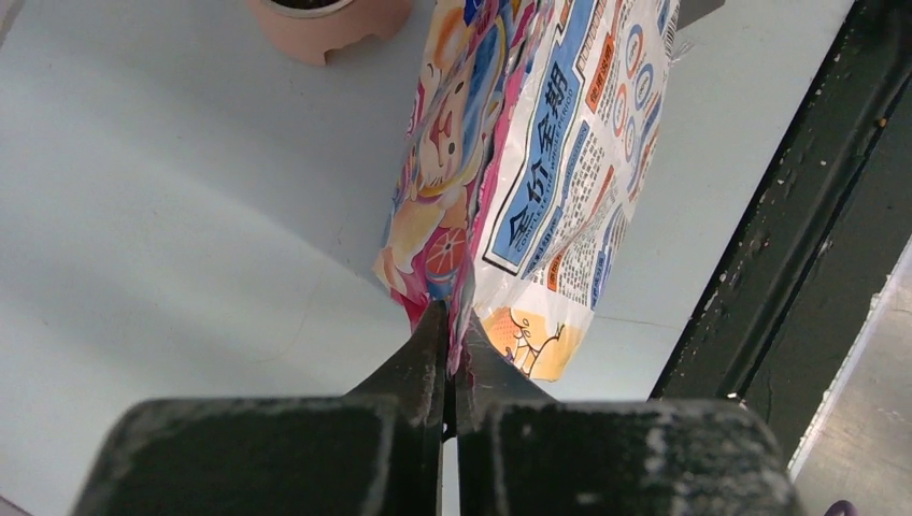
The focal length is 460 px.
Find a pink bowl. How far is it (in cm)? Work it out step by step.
Pixel: (323, 27)
Edges: (264, 32), (397, 32)
Size in the image = 397 - 264 = 133 px
True size ~ 12.0 cm
Distance from the camera = focal length * true size / size in the image = 460 * 12.0 / 133 = 41.5 cm
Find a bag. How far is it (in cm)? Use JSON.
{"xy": [538, 161], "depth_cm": 15.5}
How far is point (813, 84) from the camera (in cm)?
39.6
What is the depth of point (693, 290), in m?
0.398
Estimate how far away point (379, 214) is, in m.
0.421
